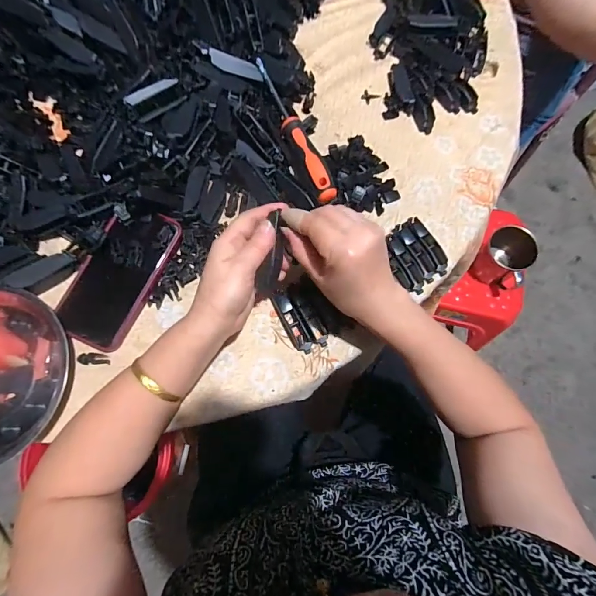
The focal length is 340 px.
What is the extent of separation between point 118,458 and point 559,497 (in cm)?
38.1

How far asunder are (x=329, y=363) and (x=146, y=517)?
94.3 centimetres

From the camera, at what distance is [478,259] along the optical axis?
694 mm

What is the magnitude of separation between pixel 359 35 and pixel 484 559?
0.626 metres

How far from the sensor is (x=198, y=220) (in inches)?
15.71

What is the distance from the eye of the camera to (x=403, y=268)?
391 millimetres

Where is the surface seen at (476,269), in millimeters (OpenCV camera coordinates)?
(368, -54, 710)

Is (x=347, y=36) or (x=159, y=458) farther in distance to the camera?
(x=159, y=458)

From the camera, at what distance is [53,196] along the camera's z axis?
1.269ft

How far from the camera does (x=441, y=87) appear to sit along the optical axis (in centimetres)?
47.4

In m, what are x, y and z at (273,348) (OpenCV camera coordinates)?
(-0.026, 0.057, 0.373)

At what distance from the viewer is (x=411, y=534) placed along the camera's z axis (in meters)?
0.266

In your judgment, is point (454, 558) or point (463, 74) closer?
point (454, 558)

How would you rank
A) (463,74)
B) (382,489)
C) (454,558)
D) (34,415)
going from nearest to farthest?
(454,558), (34,415), (382,489), (463,74)

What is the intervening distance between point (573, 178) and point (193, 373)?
1.434 metres

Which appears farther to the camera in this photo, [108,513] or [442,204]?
[442,204]

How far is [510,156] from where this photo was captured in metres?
0.451

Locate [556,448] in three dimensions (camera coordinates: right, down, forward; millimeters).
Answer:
(843, 496, 1072)

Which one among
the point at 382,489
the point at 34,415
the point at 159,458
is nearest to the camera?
the point at 34,415

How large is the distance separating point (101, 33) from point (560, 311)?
4.416 ft

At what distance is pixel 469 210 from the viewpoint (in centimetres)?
42.7

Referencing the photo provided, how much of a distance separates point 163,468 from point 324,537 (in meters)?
0.542

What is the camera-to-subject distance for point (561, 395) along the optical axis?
3.578 feet
